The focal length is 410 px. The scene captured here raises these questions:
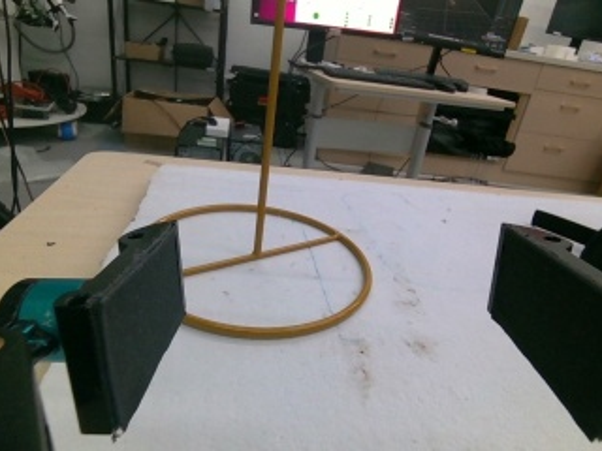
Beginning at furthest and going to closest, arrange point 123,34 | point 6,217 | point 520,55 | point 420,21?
point 123,34
point 520,55
point 420,21
point 6,217

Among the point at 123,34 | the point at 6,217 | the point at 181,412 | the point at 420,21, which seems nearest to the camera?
the point at 181,412

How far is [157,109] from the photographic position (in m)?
2.445

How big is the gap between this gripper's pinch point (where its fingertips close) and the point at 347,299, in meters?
0.151

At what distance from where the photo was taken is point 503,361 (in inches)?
8.85

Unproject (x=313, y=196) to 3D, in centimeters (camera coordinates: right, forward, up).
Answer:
(1.2, 40.6, 2.9)

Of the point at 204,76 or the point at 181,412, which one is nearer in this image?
the point at 181,412

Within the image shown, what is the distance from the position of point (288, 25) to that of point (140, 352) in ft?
5.848

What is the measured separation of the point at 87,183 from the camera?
0.412m

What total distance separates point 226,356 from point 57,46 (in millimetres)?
3418

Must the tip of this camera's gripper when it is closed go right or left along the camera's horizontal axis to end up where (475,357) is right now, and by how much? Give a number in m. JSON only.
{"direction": "right", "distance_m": 0.087}

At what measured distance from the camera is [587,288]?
0.074 m

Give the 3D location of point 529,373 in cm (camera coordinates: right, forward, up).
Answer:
(12.3, 22.0, -8.0)

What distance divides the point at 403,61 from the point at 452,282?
2558 millimetres

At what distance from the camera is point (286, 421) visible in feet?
0.565

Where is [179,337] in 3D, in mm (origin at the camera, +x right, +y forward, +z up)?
(-62, 207, -57)

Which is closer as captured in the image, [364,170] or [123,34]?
[364,170]

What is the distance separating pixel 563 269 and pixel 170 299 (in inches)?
3.25

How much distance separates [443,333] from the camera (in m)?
0.240

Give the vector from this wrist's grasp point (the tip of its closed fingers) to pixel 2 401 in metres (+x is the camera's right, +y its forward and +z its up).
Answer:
(-0.044, -0.066, -0.013)

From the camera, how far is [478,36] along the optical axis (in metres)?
1.849

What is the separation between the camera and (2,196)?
1724mm

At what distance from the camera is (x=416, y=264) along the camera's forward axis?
312mm

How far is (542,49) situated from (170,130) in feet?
8.435

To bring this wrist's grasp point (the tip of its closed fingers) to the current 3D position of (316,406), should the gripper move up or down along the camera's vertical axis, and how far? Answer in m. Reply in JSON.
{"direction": "down", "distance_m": 0.073}

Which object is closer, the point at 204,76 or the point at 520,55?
the point at 520,55

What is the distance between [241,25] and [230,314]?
314.0 centimetres
